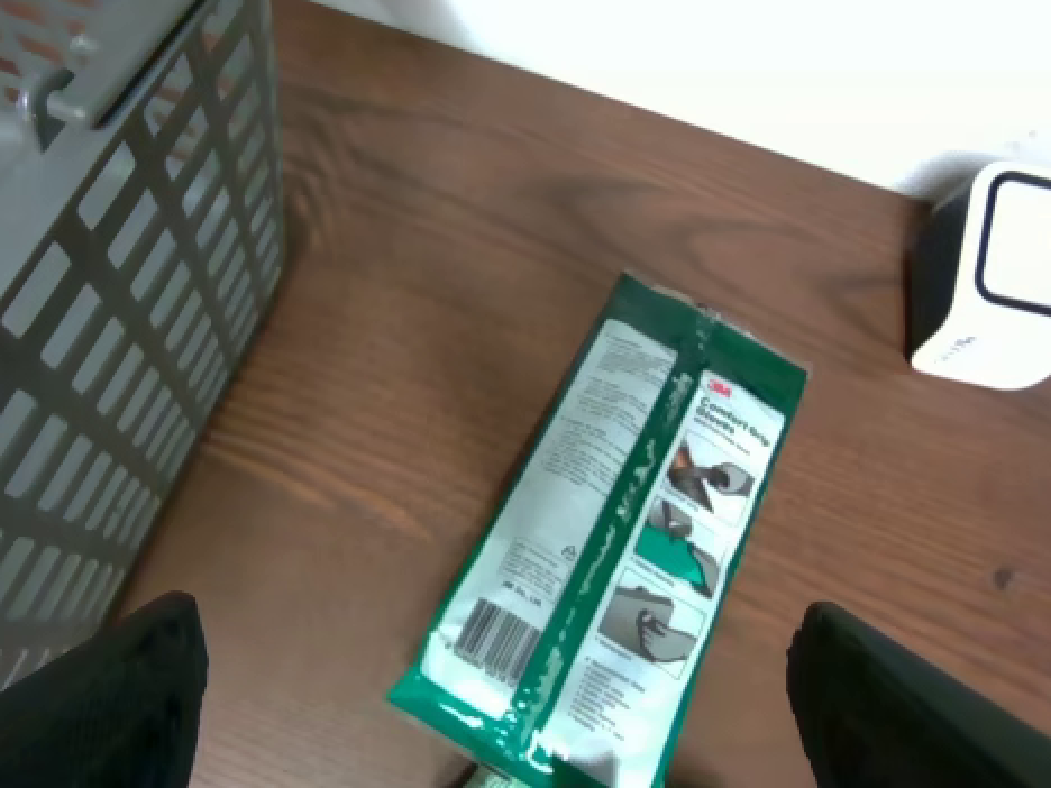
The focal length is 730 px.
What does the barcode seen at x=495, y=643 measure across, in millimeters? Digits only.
35
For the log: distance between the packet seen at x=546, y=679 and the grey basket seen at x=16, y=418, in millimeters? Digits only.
262
